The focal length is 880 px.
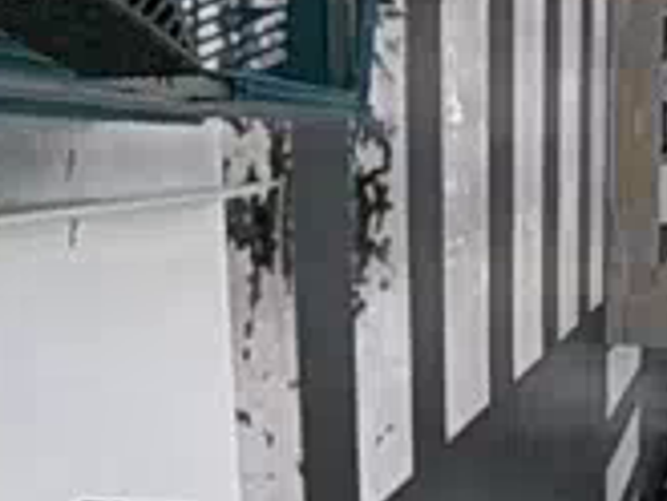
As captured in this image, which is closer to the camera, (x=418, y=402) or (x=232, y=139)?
(x=232, y=139)

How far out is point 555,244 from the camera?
4.77m

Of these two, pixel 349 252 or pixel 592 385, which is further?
pixel 592 385

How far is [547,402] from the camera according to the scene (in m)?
4.70

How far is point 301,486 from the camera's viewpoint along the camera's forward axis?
227.0cm

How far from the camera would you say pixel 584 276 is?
5.52 m

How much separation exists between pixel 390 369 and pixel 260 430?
74.6cm

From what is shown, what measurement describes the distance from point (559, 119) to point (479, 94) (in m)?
1.44

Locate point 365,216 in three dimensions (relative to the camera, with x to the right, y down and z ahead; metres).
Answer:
(0.103, -0.098, 2.573)

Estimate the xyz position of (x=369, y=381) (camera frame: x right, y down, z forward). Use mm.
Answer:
(115, 391, 2617)

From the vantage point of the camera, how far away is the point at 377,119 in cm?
263.3

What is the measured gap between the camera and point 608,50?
608.2 centimetres

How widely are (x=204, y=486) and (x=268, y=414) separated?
1.55 m

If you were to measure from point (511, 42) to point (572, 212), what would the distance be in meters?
1.58

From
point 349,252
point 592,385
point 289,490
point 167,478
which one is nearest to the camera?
point 167,478

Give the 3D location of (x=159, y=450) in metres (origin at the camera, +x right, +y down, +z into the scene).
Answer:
(-0.103, 0.124, 0.564)

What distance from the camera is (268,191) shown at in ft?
6.93

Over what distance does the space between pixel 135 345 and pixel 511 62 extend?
354.2 cm

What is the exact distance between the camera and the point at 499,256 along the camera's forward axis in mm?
3767

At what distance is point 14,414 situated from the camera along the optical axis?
18.41 inches

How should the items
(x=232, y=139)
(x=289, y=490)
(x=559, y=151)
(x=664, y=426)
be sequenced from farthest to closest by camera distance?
1. (x=664, y=426)
2. (x=559, y=151)
3. (x=289, y=490)
4. (x=232, y=139)

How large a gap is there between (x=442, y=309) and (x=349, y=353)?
75.0cm

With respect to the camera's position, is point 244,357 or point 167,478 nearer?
point 167,478
